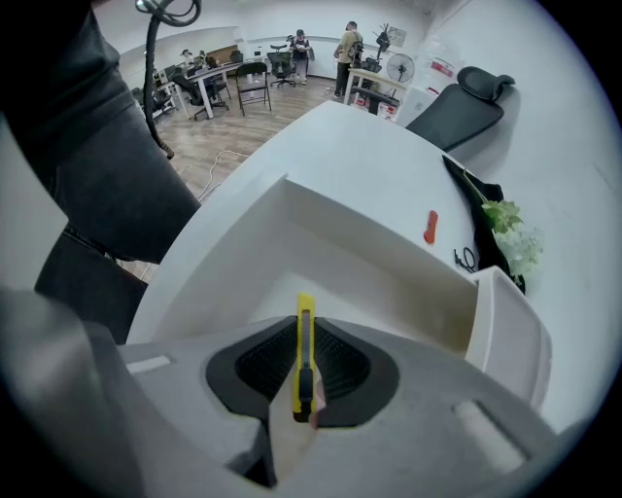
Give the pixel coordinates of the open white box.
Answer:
<320, 256>
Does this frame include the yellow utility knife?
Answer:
yes
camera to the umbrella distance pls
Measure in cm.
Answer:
I don't see the umbrella anywhere in the frame.
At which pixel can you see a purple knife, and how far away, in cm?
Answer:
This image doesn't seem to have a purple knife in it.
